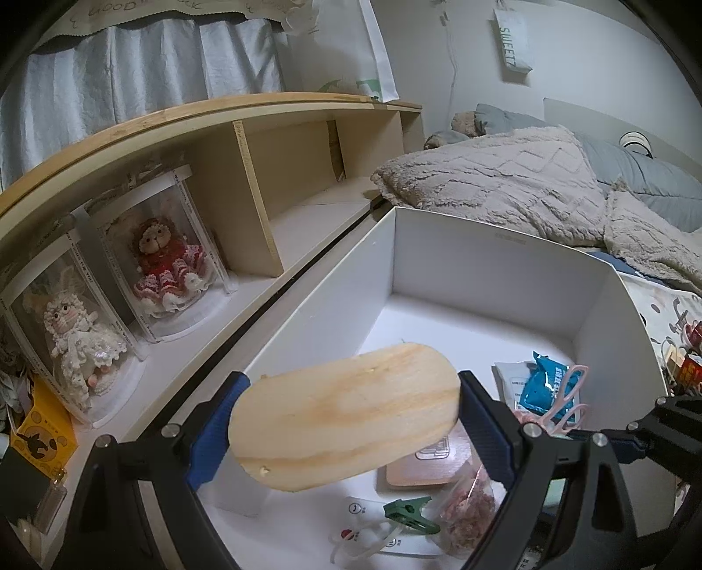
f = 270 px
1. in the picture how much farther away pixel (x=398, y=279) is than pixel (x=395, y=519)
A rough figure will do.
205 mm
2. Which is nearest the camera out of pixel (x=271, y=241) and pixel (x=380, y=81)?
Pixel (x=271, y=241)
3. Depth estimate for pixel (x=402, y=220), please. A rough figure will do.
277 mm
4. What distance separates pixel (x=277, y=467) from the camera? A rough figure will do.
74 mm
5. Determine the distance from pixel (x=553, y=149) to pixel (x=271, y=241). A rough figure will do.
737 mm
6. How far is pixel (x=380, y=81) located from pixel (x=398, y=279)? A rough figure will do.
568 mm
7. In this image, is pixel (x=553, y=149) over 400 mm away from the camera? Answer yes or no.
Yes
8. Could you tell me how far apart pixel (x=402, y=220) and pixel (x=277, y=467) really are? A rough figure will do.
260 mm
